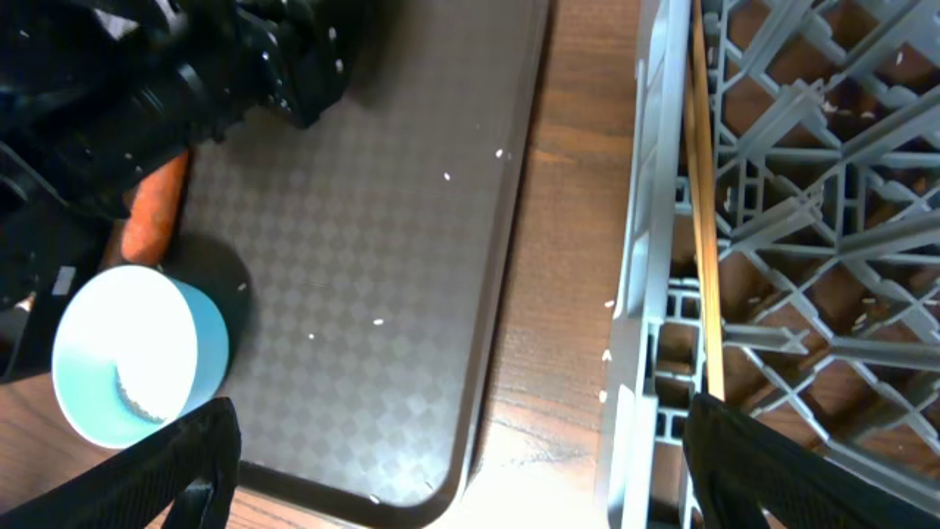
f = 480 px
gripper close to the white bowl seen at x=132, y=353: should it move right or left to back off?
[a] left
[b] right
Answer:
[b] right
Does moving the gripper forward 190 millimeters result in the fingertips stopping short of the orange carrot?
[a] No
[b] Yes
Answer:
[b] Yes
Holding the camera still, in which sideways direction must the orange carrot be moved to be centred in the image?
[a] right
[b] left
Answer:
[a] right
